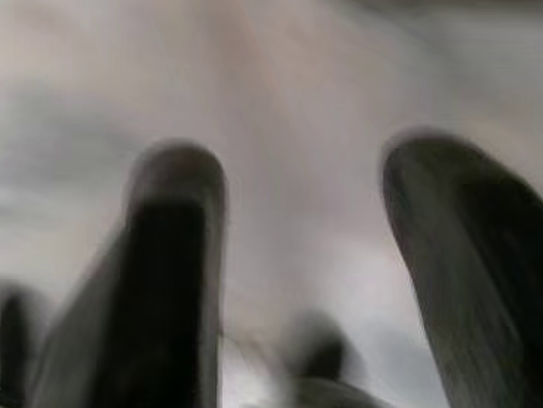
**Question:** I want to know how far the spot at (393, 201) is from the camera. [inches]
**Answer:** 3.9 in.

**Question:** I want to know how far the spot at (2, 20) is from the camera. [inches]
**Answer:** 28.4 in.

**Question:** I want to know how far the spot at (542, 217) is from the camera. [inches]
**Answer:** 2.9 in.

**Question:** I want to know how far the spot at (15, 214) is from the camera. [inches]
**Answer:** 27.0 in.

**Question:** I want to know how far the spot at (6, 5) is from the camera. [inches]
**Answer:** 28.5 in.

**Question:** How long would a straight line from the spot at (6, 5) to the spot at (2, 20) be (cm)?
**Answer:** 2.0 cm.

